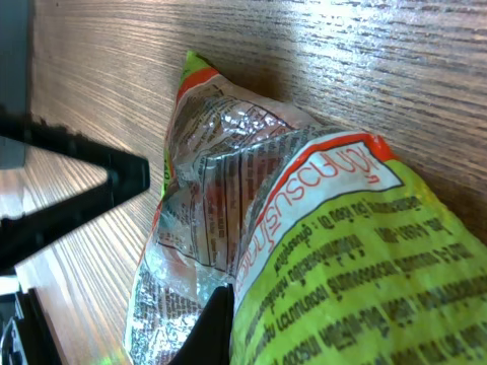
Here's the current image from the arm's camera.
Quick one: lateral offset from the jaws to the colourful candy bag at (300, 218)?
1.2 centimeters to the right, approximately.

